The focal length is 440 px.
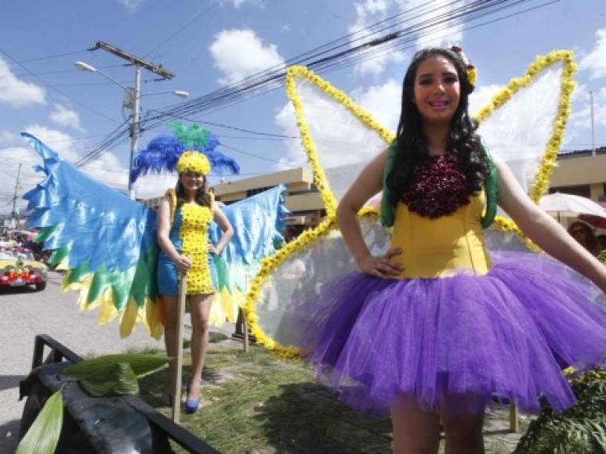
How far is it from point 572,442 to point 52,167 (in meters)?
3.19

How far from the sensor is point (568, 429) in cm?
112

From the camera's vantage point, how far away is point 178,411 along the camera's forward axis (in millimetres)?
2691

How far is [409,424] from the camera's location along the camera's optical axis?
123cm

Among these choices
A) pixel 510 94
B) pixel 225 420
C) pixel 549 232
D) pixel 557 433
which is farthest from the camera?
pixel 225 420

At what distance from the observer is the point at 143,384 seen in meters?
3.68

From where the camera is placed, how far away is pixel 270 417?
114 inches

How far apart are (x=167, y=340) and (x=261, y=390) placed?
2.66ft

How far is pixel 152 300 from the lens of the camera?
133 inches

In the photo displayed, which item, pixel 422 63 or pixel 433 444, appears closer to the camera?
pixel 433 444

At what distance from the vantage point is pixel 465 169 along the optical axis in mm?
1442

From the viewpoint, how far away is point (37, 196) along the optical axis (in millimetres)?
2947

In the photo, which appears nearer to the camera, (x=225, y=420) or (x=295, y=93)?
(x=295, y=93)

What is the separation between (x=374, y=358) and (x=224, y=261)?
278cm

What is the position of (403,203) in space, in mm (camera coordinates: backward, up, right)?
(-1500, 79, 343)

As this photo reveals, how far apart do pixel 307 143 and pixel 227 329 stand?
16.6ft

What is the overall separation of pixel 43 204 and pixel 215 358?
2.28 meters

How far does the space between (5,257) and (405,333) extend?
584 inches

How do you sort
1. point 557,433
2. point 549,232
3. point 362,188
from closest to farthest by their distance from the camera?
point 557,433 → point 549,232 → point 362,188

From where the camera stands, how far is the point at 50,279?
16.2 meters

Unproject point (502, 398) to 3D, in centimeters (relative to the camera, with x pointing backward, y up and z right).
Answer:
(-117, -46, 54)

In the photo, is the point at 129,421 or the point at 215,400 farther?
the point at 215,400

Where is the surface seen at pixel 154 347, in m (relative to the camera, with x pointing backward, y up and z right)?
(-5.11, -1.37, -1.66)
